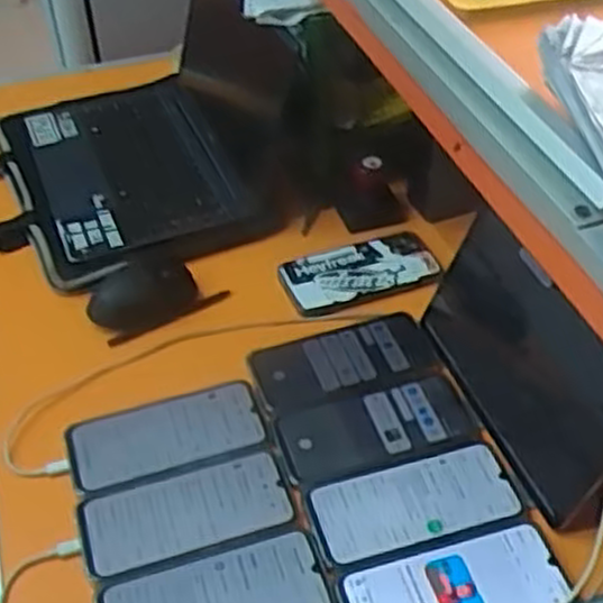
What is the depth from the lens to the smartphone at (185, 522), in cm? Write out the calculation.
Edges: (83, 543), (283, 485)
Actual size across the line of sight ≈ 17.0 cm
Apparent size = √((283 - 83)² + (543 - 485)²) = 208 px
Focal length ≈ 870 px
Distance = focal length × actual size / apparent size = 870 × 17.0 / 208 = 71.1 cm
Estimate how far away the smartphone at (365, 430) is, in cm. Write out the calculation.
Edges: (285, 457), (465, 407)
Actual size across the line of sight ≈ 16.5 cm
Apparent size = √((465 - 285)² + (457 - 407)²) = 187 px
Distance = focal length × actual size / apparent size = 870 × 16.5 / 187 = 76.8 cm
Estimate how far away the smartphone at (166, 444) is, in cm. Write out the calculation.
Edges: (69, 463), (257, 410)
Actual size across the line of sight ≈ 17.2 cm
Apparent size = √((257 - 69)² + (463 - 410)²) = 195 px
Distance = focal length × actual size / apparent size = 870 × 17.2 / 195 = 76.7 cm
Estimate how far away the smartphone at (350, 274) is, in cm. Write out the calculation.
Edges: (286, 293), (431, 251)
Actual size across the line of sight ≈ 15.9 cm
Apparent size = √((431 - 286)² + (293 - 251)²) = 151 px
Distance = focal length × actual size / apparent size = 870 × 15.9 / 151 = 91.6 cm
